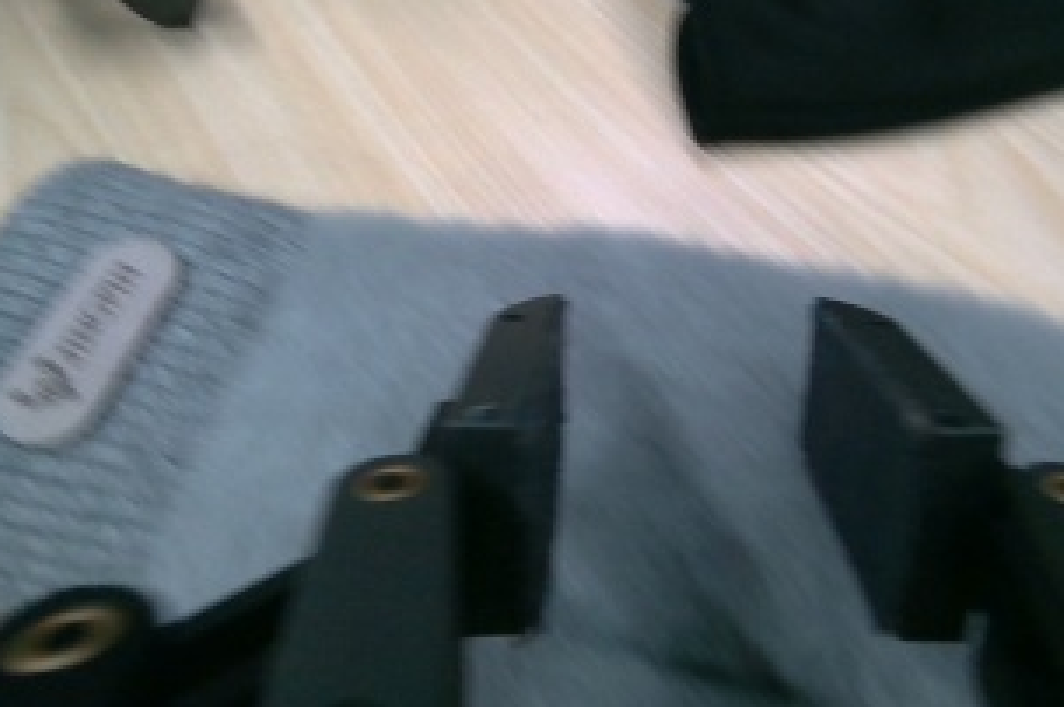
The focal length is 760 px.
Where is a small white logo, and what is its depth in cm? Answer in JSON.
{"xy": [57, 383], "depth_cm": 15.3}
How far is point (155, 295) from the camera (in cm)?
16.1
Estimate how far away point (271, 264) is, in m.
0.17
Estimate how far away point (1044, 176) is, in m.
0.18
